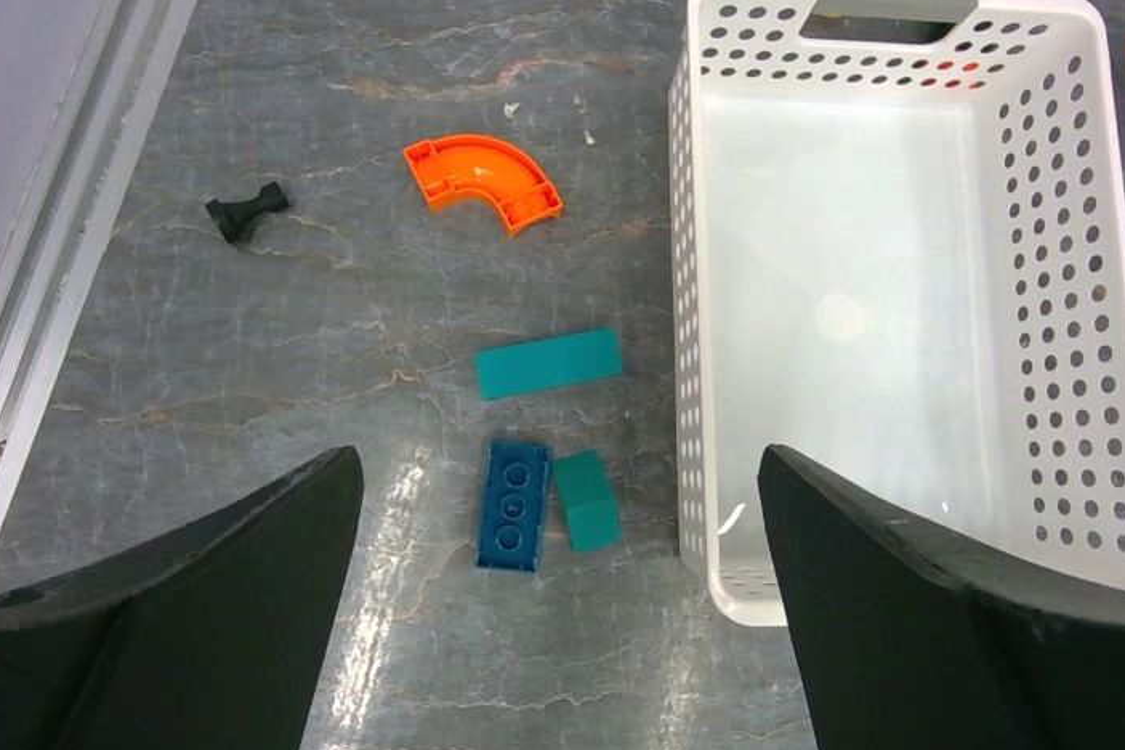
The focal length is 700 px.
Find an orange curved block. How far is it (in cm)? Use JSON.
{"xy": [465, 164], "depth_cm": 37.3}
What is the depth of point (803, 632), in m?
0.123
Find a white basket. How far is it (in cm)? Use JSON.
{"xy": [909, 319], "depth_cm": 39.4}
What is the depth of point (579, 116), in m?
0.394
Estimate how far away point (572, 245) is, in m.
0.384
